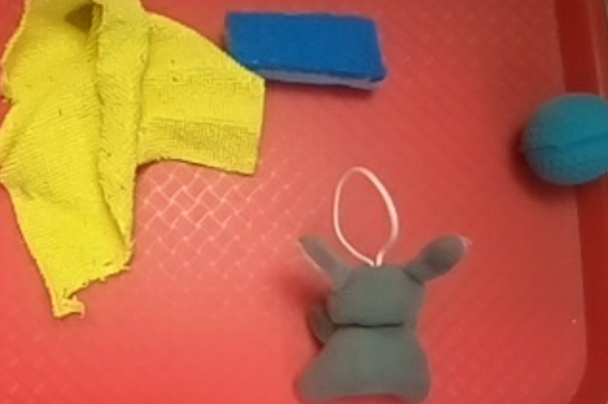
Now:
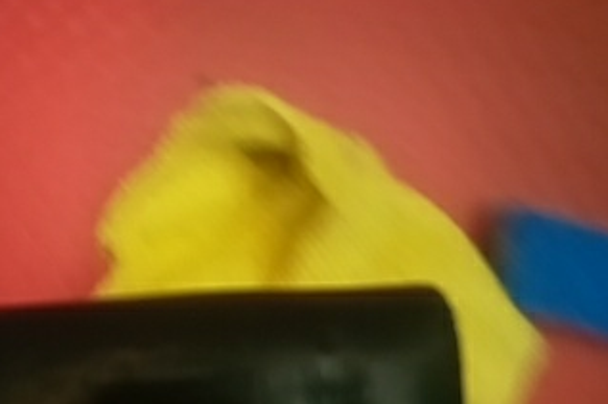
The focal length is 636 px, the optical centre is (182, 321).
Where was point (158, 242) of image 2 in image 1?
[34, 85]
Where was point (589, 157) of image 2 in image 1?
out of view
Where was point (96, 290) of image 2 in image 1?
[5, 129]
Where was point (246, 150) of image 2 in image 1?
[68, 12]
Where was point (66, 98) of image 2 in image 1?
out of view
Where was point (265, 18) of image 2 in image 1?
out of view
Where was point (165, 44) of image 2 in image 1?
out of view
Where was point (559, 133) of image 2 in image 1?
out of view
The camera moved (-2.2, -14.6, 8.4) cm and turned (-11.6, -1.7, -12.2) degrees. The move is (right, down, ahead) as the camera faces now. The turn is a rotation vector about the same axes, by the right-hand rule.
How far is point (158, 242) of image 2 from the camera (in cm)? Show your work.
Match in image 1: (34, 85)
Lens distortion: small
With the camera's turn undone = (34, 85) rotated by (11.6, 1.7, 12.2) degrees = (112, -101)
Parallax in y = -101 - 242 = -343 px
Pixels from centre = -101 - 321 = -422 px
Depth = (focal length * move down - pixels from centre * move ahead) / parallax = (636 * (-14.6) - (-422) * 8.4) / (-343) = (-9285.6 - (-3544.8)) / (-343) = -5740.8 / (-343) = 16.7 cm
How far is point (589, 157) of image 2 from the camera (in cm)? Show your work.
Match in image 1: out of view, so can't triangulate
Depth ≈ 16.5 cm
